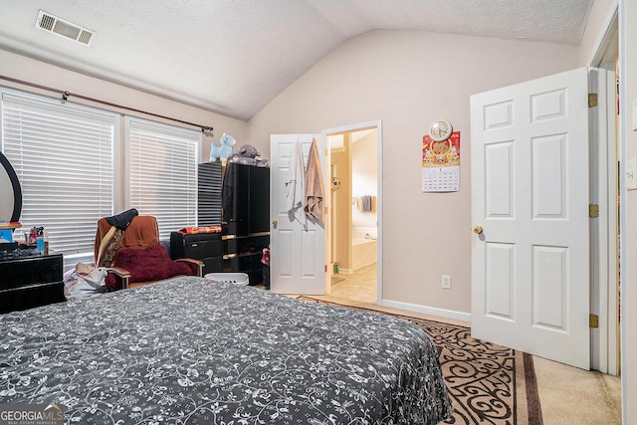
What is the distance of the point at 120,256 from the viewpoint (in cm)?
313

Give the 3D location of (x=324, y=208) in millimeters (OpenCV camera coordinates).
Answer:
(80, -49, 3965)

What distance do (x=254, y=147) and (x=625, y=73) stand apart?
12.5 ft

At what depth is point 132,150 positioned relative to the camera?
3555mm

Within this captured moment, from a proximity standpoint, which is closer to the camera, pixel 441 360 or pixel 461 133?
pixel 441 360

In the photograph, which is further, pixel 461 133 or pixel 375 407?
pixel 461 133

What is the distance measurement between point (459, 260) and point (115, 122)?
149 inches

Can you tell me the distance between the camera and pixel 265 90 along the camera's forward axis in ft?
14.0

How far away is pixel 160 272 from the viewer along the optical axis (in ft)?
10.1

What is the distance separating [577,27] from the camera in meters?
2.30

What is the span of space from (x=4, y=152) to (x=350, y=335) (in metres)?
3.33

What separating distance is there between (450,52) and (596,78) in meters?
1.33

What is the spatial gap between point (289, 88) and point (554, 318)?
382 cm

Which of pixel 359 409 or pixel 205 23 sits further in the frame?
pixel 205 23

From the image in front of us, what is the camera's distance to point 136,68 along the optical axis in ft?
10.6

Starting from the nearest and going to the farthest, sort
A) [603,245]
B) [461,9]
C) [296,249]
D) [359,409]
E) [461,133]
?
[359,409]
[603,245]
[461,9]
[461,133]
[296,249]

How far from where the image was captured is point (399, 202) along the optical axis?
3.42m

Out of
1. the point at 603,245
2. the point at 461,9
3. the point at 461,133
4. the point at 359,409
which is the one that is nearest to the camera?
the point at 359,409

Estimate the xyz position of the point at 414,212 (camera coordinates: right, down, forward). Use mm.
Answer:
(998, 0, 3322)

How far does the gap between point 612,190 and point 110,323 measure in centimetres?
285

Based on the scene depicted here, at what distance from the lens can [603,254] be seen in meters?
2.05

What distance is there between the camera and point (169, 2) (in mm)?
2693

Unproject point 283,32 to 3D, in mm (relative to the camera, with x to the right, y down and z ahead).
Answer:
(-376, -1917, 3400)
